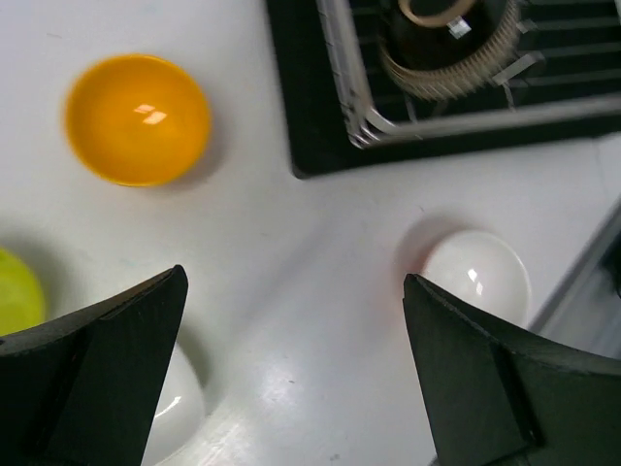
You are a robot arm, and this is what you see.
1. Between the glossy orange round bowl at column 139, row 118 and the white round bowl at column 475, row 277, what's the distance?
0.37 m
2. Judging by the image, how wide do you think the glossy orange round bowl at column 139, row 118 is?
0.11 m
